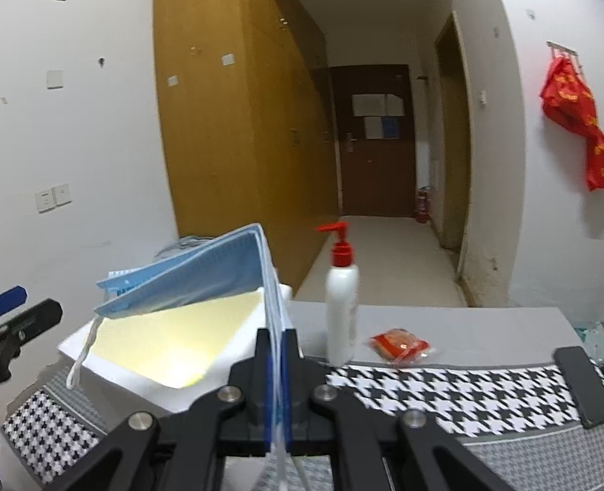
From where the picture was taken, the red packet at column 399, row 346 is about 0.38 metres away.
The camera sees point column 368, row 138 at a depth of 3.52 metres.
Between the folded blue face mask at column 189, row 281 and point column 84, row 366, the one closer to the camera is the folded blue face mask at column 189, row 281.
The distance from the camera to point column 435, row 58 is 2.17 metres.
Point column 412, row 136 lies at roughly 3.35 metres from the camera.
